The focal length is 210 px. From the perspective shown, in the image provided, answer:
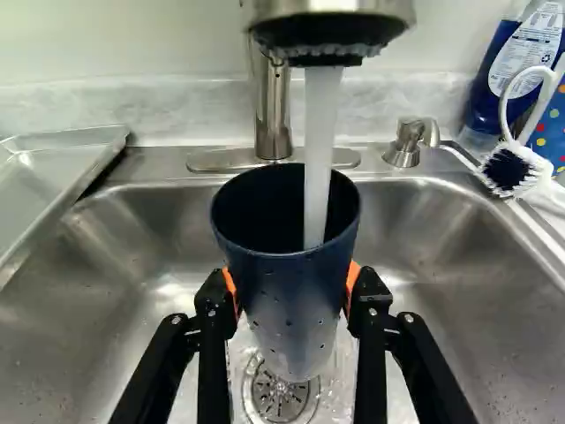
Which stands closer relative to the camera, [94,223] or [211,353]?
[211,353]

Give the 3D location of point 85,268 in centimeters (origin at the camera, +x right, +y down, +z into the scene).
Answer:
(-26.8, 6.1, 27.1)

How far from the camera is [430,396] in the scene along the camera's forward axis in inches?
3.38

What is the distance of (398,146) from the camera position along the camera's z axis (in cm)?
30.9

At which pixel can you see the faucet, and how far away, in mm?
(274, 110), 234 mm

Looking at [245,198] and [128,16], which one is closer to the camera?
[245,198]

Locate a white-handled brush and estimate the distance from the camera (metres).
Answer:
(512,168), 0.238 metres

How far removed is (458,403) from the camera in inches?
3.13

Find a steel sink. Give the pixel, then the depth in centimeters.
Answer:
[459,246], 29.2 centimeters

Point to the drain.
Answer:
(281, 395)

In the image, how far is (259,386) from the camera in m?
0.264

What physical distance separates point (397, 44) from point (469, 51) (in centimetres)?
11.3

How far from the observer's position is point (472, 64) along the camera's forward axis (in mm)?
321

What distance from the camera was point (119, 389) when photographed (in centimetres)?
27.3

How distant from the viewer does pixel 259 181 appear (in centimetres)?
12.2

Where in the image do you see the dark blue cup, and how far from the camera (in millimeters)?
(287, 283), 85 millimeters

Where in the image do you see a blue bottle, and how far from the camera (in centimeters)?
[494, 98], 29.3 centimeters

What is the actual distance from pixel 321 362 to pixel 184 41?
1.374ft

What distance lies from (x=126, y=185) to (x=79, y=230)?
0.078 m

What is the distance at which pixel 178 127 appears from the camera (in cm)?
35.0

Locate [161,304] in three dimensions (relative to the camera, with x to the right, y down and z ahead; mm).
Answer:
(-219, 141, 356)

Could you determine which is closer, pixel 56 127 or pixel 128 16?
pixel 128 16

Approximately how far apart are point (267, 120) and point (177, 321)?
221 mm
